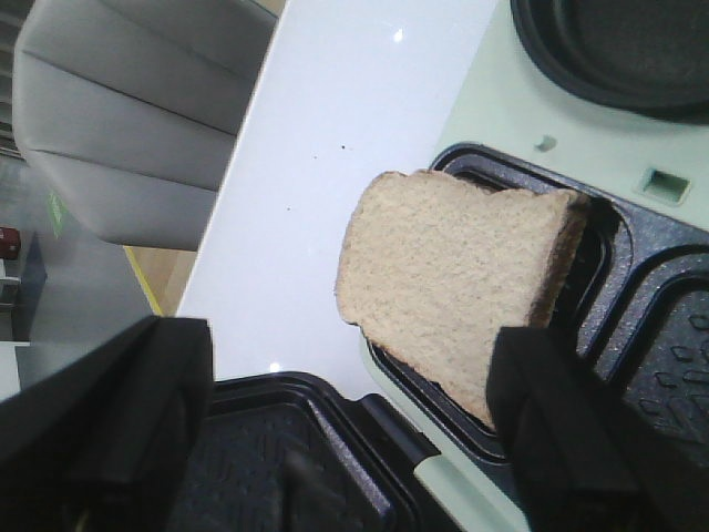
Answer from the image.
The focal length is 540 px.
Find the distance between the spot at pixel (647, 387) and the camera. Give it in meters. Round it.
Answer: About 0.21 m from the camera.
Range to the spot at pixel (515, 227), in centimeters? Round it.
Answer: 24 cm from the camera.
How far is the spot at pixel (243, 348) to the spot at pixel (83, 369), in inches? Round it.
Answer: Best guess: 19 in.
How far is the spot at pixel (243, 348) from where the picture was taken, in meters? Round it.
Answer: Depth: 0.55 m.
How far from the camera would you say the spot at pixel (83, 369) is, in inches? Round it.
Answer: That's 3 in.
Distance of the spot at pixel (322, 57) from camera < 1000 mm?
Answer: yep
